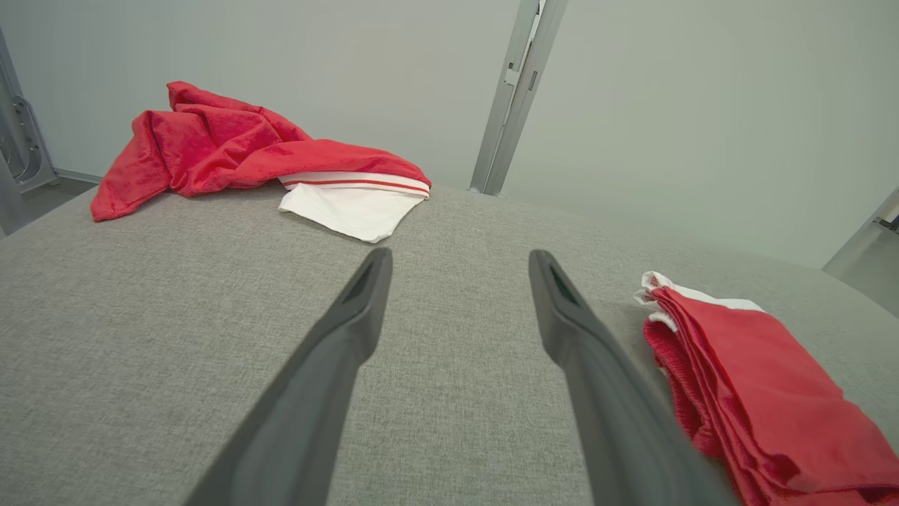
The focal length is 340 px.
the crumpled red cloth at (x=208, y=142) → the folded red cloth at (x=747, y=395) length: 483 mm
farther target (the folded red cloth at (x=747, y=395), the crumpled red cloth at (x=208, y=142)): The crumpled red cloth
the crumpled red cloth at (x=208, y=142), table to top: 48 mm
